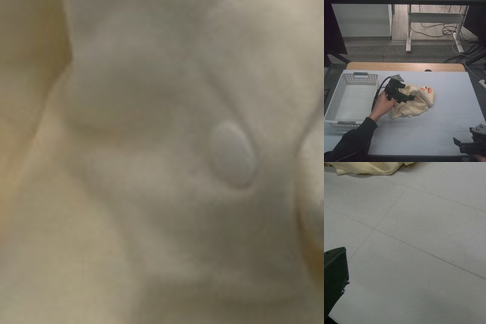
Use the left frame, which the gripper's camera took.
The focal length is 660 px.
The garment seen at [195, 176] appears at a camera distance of 10.0 cm.
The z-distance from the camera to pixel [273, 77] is 8.6 cm.
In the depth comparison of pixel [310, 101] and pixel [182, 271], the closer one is pixel [310, 101].
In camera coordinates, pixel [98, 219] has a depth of 12.8 cm.
